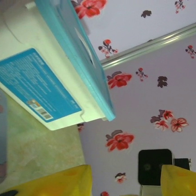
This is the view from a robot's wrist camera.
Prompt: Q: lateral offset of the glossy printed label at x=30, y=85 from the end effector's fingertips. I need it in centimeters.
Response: left 19.7 centimeters

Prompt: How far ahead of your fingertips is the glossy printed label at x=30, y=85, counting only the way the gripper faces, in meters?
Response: around 0.260 meters

